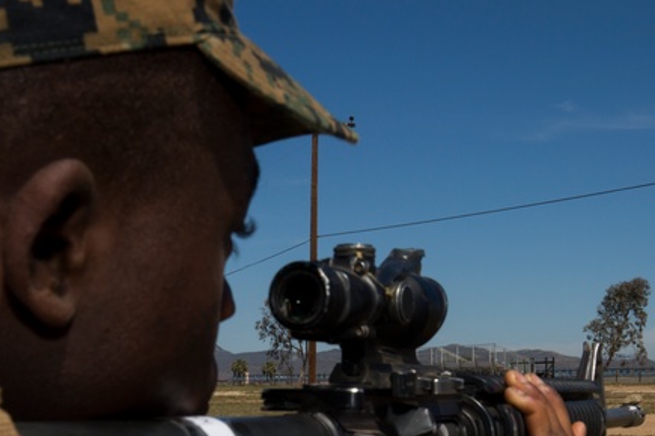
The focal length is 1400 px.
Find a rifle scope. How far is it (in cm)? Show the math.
Position in the image: (360, 298)
Edge pixels: (270, 293), (447, 302)
Apparent size = sqrt((447 - 270)**2 + (302 - 293)**2) = 177 px
Physical size ~ 14.4 cm
Depth = focal length * physical size / apparent size = 1400 * 14.4 / 177 = 113.9 cm
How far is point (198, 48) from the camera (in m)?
0.687
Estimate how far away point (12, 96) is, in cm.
64.8
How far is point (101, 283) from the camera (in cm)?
68.8
